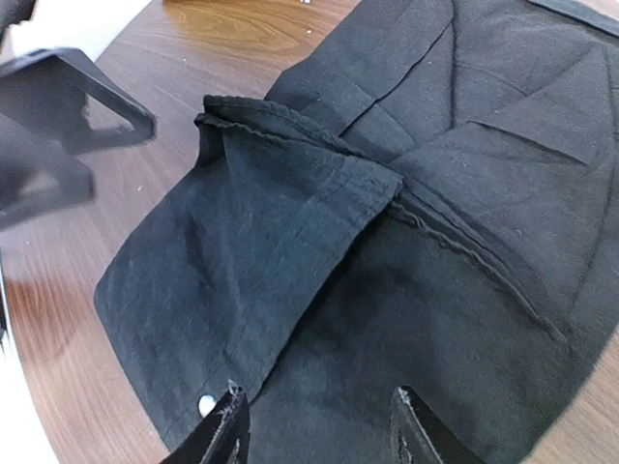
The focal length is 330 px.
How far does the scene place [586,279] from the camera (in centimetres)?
12.2

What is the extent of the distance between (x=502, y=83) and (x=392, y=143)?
9.0 centimetres

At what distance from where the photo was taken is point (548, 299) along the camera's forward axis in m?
0.127

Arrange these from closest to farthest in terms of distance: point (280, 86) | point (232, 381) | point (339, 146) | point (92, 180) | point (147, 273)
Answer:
point (92, 180) < point (232, 381) < point (339, 146) < point (147, 273) < point (280, 86)

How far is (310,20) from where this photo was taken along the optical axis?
25.2cm

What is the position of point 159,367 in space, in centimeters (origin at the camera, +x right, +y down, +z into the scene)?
(-9.1, 8.1, 16.7)

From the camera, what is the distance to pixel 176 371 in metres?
0.162

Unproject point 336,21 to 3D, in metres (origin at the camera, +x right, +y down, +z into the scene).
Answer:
(0.019, -0.178, 0.241)

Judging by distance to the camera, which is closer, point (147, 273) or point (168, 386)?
point (168, 386)

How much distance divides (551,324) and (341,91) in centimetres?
18.9

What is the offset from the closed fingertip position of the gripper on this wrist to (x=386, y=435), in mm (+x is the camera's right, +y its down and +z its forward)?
(30, 35, 29)

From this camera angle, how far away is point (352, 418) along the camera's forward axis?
0.424ft

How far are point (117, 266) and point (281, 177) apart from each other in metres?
0.141

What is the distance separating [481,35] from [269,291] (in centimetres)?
22.8

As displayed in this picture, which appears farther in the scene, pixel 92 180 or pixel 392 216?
pixel 392 216

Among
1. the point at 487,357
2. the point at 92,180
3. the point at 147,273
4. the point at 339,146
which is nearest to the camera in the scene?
the point at 92,180

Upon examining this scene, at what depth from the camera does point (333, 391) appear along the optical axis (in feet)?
0.450

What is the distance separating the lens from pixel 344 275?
16.0 cm

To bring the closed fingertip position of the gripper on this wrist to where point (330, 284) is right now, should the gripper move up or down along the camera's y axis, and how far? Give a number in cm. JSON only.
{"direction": "up", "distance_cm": 2.8}

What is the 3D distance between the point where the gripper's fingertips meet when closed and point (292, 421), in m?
0.054

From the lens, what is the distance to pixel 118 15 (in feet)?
1.404

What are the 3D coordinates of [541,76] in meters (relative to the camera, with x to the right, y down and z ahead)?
(0.152, -0.102, 0.166)

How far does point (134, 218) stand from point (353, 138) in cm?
18.8

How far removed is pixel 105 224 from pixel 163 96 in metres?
0.140

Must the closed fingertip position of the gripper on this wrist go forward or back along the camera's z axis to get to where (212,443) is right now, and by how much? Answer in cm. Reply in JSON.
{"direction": "back", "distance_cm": 3.1}

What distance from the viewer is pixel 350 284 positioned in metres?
0.157

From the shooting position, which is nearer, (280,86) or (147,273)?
(147,273)
